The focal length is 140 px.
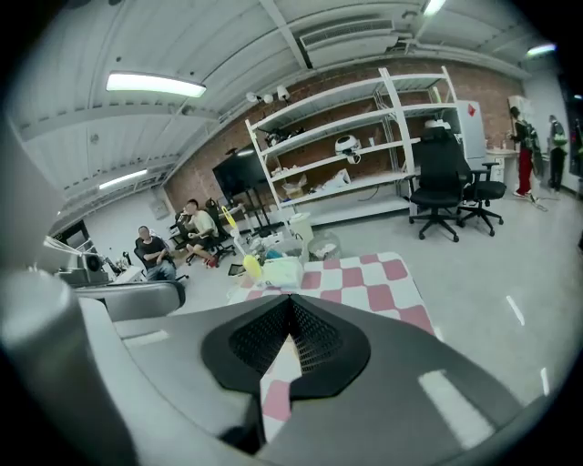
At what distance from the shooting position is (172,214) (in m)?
4.231

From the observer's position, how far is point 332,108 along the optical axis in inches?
69.24

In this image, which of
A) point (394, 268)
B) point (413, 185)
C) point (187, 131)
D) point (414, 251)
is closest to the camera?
point (394, 268)

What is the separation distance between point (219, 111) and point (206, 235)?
259.3 centimetres

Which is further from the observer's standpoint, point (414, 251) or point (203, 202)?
point (203, 202)

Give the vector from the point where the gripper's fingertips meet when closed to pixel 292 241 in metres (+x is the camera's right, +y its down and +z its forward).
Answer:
(0.021, 0.084, 1.249)

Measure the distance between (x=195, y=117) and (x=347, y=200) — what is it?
3.241 meters

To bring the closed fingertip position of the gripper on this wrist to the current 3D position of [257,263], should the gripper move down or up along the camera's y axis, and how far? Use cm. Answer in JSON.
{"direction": "down", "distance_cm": 8.0}

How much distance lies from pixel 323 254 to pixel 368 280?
83.4 centimetres

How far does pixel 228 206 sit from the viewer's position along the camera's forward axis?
293.7cm

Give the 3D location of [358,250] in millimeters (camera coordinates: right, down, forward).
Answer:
(776, 265, 1483)

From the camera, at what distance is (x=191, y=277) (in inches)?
87.79

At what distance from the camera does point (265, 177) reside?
2.278 meters

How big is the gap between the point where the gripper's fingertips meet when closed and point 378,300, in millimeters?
331

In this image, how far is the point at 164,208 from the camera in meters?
3.961

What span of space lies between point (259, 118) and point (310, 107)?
1.099 m

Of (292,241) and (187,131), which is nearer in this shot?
(292,241)

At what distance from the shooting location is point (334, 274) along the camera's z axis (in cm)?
44.3

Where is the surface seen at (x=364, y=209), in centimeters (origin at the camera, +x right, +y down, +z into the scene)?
(110.6, -27.4, 191.3)

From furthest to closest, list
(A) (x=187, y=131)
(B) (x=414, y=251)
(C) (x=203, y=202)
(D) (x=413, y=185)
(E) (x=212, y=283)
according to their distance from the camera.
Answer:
(C) (x=203, y=202) → (A) (x=187, y=131) → (E) (x=212, y=283) → (D) (x=413, y=185) → (B) (x=414, y=251)

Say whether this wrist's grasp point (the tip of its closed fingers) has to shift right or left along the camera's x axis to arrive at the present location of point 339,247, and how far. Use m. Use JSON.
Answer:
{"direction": "right", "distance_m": 0.453}

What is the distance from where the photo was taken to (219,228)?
246.0cm

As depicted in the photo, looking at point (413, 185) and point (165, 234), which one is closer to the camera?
point (413, 185)

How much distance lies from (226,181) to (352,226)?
2.459m

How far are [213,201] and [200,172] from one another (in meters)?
1.557

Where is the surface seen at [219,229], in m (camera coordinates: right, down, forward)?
(-1.384, 0.036, 2.477)

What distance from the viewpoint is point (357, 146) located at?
1.542m
